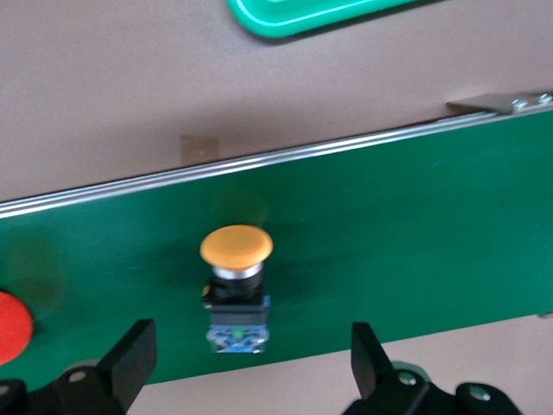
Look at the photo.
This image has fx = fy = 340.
In the wrist camera image, does the yellow button at (x=237, y=246) need to be moved right or left to be at the orange button at (x=15, y=320)?
A. left
B. right
Answer: A. left
To get the orange button at (x=15, y=320) over to the green tray at (x=270, y=17), would it have to go right or left in the image?
A. right
B. left
Answer: A. right
In this photo, which way must the orange button at (x=15, y=320) travel vertically to reach the yellow button at (x=237, y=246): up or down?
A. down
B. up
Answer: B. up
To reach the green tray at (x=270, y=17) in this image, which way should the yellow button at (x=237, y=246) go vertically?
A. down
B. up
Answer: B. up
